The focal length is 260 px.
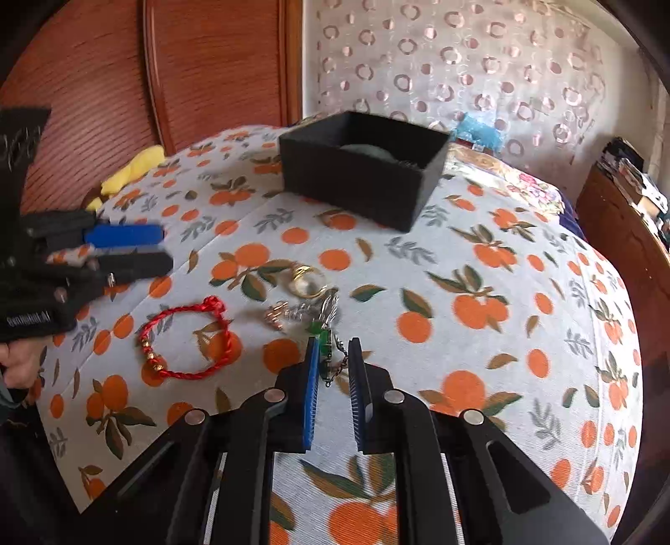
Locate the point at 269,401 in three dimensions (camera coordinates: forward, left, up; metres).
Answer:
(0.073, 0.020, -0.037)

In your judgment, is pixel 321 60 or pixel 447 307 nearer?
pixel 447 307

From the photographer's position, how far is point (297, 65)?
1.601 meters

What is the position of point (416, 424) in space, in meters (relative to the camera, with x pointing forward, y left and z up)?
(0.063, -0.024, -0.040)

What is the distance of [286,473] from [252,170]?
0.939 feet

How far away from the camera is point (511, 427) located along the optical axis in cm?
10.1

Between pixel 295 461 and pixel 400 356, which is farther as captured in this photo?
pixel 400 356

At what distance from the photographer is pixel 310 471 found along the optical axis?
95 millimetres

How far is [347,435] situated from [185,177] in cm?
32.6

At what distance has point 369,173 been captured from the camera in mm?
175

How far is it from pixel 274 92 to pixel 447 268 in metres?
1.308

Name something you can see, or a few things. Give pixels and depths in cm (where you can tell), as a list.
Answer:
- wooden headboard (126, 84)
- gold ring (307, 282)
- black jewelry box (362, 168): 17.4 cm
- red cord bracelet (184, 340)
- green-bead chain (324, 340)

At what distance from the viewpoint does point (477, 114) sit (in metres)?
1.385

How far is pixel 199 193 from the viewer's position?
23.9cm

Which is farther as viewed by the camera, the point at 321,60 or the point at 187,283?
the point at 321,60

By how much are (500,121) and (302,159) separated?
1.996 metres

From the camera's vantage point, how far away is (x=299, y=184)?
22.0 centimetres

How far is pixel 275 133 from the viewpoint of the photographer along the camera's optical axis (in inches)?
13.83
